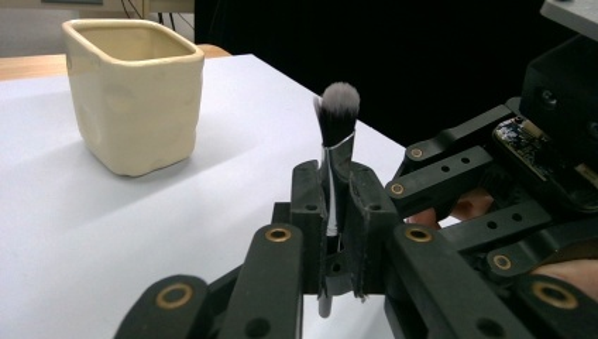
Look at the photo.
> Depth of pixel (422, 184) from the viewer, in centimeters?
about 13.4 centimeters
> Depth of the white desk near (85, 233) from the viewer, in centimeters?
about 21.5 centimeters
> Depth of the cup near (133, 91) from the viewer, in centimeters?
about 21.0 centimeters
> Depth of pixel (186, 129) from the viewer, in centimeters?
about 26.9 centimeters
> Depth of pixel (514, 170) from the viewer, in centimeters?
about 13.0 centimeters
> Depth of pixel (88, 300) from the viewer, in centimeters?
about 18.3 centimeters
